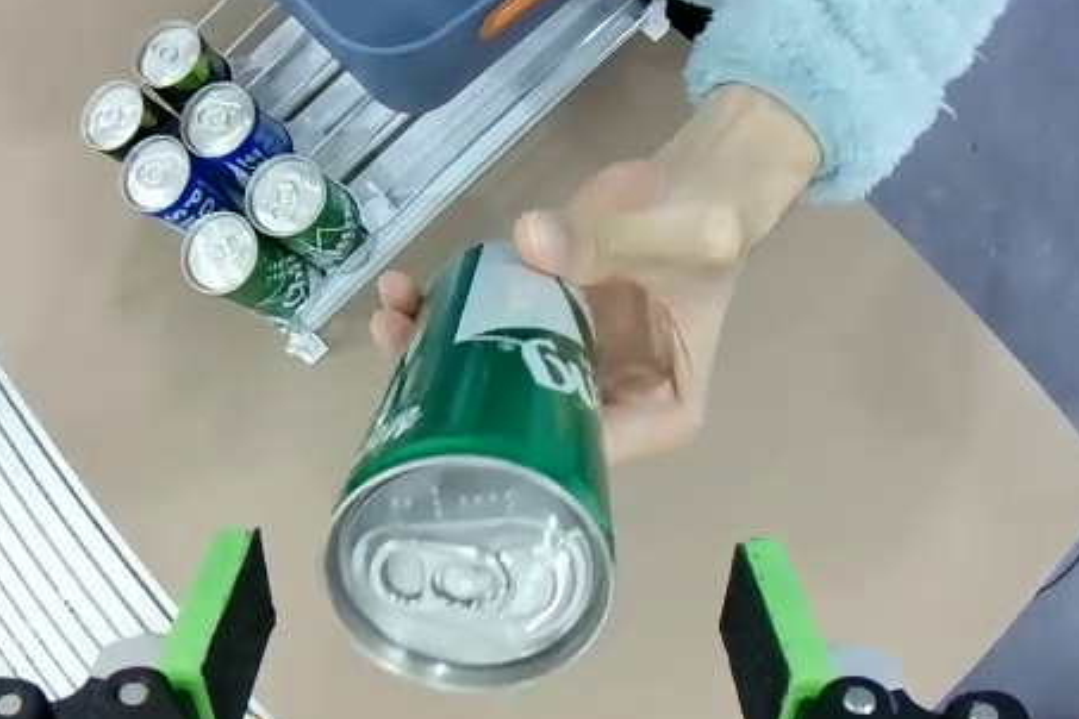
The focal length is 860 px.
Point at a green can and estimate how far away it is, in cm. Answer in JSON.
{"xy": [296, 205], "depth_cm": 50.8}
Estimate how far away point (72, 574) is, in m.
0.782
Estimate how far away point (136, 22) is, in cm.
70.3
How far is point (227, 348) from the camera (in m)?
0.647
